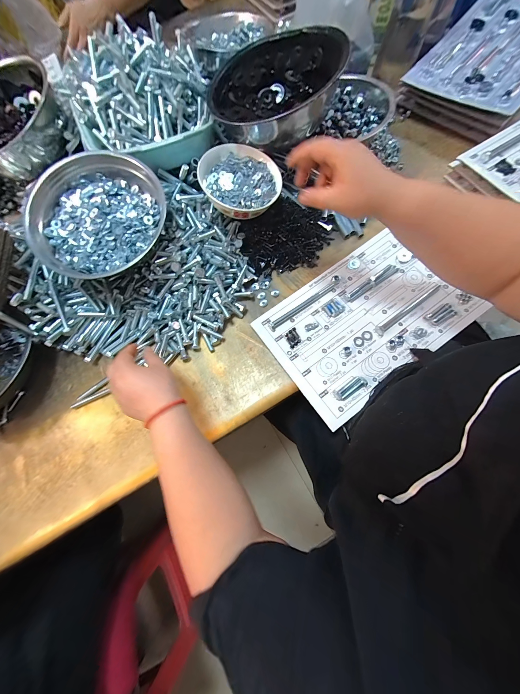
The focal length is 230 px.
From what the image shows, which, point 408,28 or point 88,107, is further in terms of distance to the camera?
point 408,28

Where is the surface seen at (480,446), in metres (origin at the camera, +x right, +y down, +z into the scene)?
(0.174, 0.078, 0.183)

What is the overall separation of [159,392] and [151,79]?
0.542m

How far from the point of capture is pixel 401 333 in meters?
0.427

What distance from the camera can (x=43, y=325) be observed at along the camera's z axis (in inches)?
16.75

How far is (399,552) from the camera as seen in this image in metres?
0.159

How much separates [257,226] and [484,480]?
462 mm

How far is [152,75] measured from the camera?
405 millimetres

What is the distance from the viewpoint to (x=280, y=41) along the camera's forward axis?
0.421 meters

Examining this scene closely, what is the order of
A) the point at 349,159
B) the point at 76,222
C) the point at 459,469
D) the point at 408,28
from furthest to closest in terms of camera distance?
the point at 408,28
the point at 76,222
the point at 349,159
the point at 459,469

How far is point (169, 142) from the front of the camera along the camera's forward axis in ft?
1.353

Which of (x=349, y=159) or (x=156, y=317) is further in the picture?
(x=156, y=317)

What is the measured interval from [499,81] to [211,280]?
2.504ft

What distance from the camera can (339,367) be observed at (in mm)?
413

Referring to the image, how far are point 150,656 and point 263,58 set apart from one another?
5.835ft

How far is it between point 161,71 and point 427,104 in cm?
58.5

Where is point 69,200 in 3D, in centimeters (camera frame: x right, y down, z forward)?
(-33.0, -25.4, 40.0)

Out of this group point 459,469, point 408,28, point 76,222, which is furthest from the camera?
point 408,28

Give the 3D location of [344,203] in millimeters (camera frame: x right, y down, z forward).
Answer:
(105, -179, 289)

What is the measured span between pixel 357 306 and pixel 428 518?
34.8 cm

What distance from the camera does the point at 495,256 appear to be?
0.277m

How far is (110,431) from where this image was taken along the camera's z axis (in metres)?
0.417

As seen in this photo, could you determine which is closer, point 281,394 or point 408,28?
point 281,394
